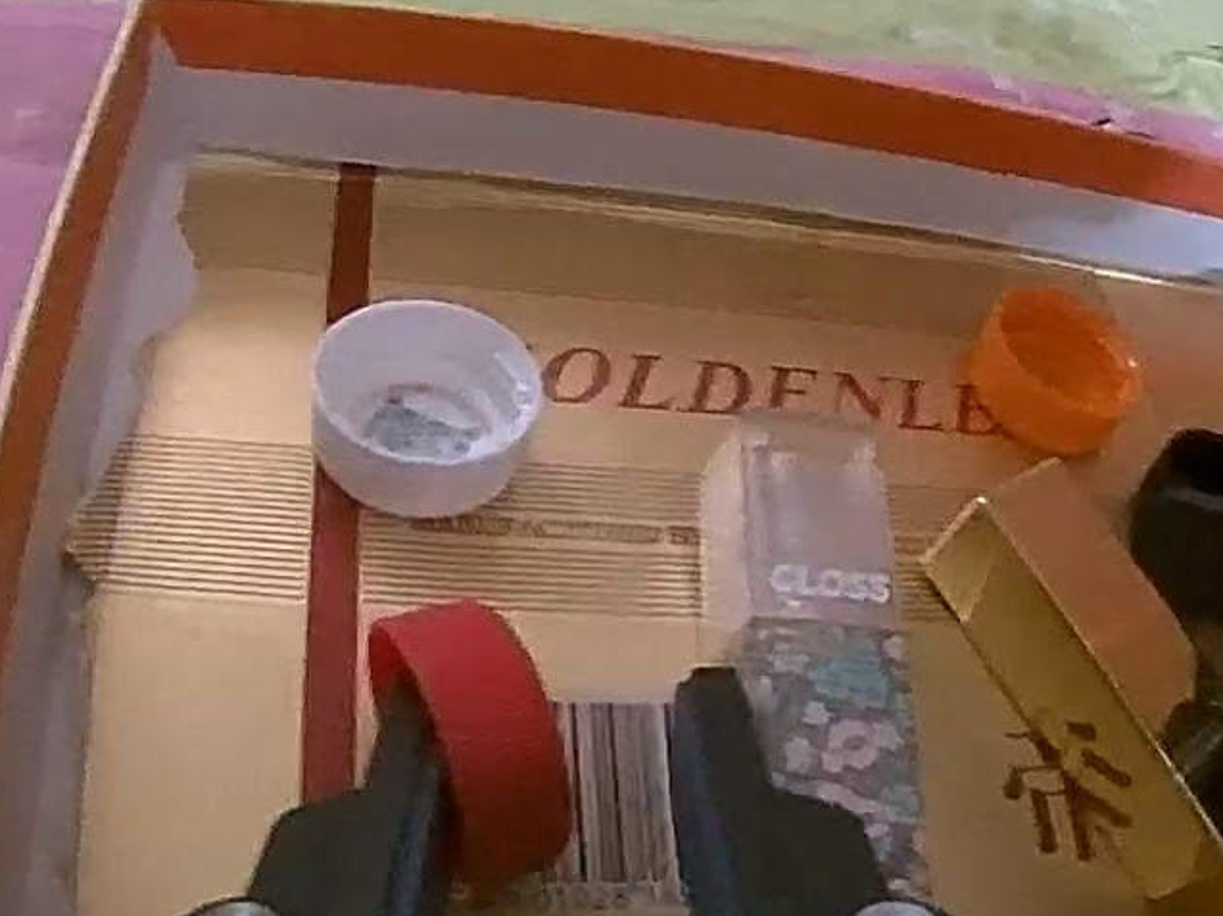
<question>Would the white cap located at <427, 406> need a longer hook than the red cap located at <475, 751> to pull it in to the camera?
A) yes B) no</question>
<answer>A</answer>
<question>If I push the white cap located at <427, 406> from its right side, will it move toward the centre or away from the centre of the photo?
A) away from the centre B) toward the centre</question>
<answer>A</answer>
<question>Would turning the camera left swing it toward or away from the gold carton located at <1099, 674>?
A) away from B) toward</question>
<answer>A</answer>
